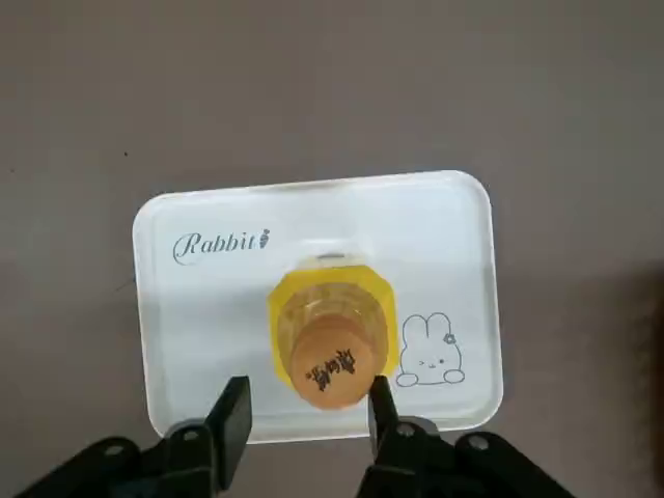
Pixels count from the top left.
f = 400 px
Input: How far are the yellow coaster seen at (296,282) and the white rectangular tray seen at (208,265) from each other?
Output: approximately 19 cm
